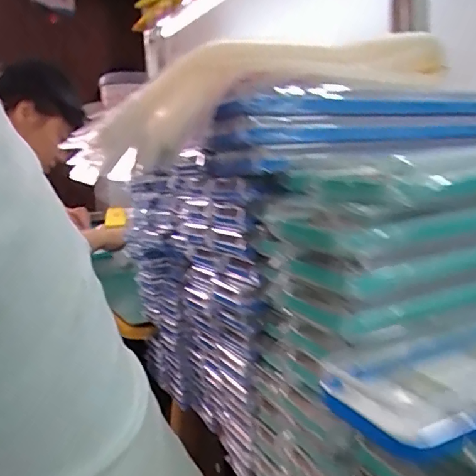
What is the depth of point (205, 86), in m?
0.347
